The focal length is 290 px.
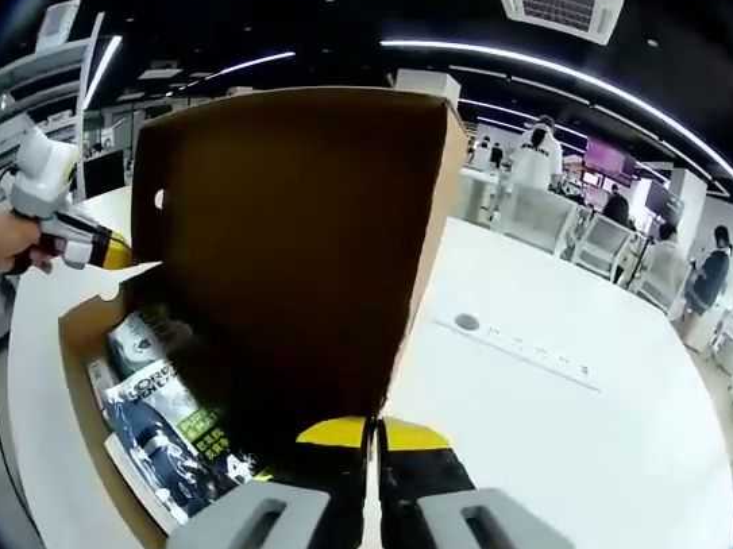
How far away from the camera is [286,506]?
49 millimetres

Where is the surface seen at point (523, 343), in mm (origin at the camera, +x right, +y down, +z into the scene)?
(238, 103, 378)

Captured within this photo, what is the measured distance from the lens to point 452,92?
4.670 m

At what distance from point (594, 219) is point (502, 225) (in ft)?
3.196

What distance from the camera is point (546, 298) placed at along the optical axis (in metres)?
0.518

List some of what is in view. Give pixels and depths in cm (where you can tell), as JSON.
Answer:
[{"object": "long socket strip", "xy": [523, 340], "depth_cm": 38.3}, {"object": "lid", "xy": [286, 246]}, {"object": "box", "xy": [97, 441]}]

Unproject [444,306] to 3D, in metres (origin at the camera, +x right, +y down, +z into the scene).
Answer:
(0.125, 0.052, 0.443)

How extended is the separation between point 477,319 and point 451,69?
5653mm

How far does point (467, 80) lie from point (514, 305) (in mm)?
5846

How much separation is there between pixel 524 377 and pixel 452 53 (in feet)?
17.229

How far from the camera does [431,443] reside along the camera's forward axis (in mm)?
79

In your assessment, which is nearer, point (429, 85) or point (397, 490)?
point (397, 490)

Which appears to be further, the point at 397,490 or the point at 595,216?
the point at 595,216

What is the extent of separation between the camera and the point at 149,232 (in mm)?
239

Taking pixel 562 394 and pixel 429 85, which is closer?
pixel 562 394

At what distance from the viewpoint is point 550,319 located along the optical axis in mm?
447

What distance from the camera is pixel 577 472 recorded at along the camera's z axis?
0.596 feet

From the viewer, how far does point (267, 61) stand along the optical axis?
14.016 feet
